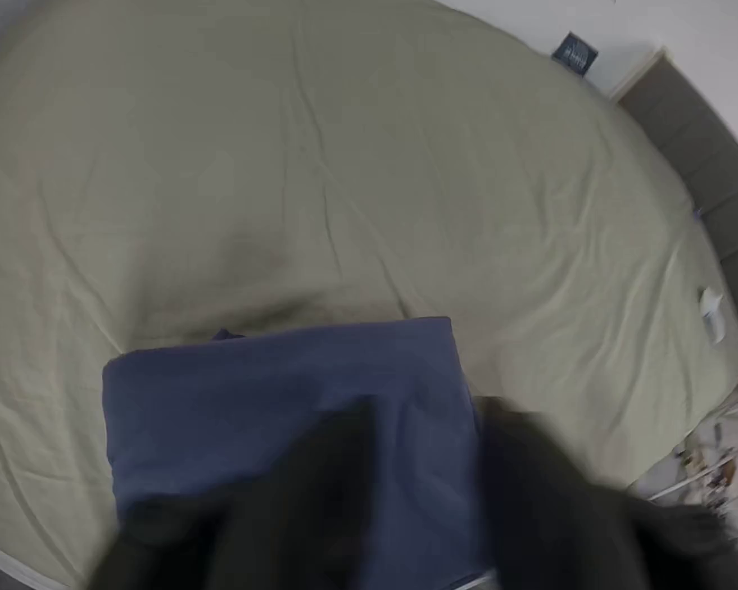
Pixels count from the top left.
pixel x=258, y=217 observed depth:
24 centimeters
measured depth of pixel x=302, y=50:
34 centimeters
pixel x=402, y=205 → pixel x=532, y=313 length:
16 centimeters
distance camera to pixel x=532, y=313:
28 centimeters
